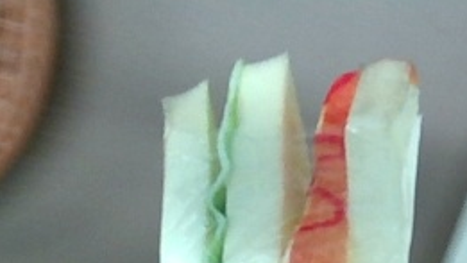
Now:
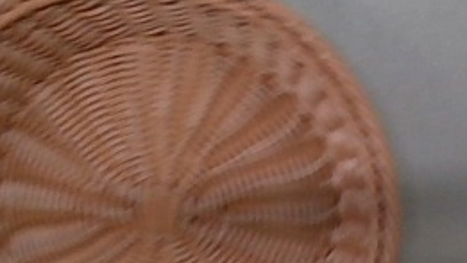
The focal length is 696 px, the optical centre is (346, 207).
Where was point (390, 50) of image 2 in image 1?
out of view
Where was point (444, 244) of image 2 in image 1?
[120, 132]
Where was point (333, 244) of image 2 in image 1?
out of view
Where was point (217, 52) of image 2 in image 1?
out of view
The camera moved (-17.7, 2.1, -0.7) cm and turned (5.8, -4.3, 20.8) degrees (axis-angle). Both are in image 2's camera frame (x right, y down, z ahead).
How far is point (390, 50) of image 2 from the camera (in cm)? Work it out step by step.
In image 1: out of view, so can't triangulate
Depth ≈ 43.8 cm
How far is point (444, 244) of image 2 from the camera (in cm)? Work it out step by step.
In image 1: (120, 132)
Lens distortion: small
With the camera's turn undone = (120, 132) rotated by (-5.8, 4.3, -20.8) degrees = (176, 276)
Parallax in x = 176 − 444 = -268 px
Pixels from centre = 176 − 346 = -170 px
Depth = (focal length × move right − pixels from centre × move ahead) / parallax = (696 × (-17.7) − (-170) × (-0.7)) / (-268) = (-12319.2 − 119) / (-268) = -12438.2 / (-268) = 46.4 cm
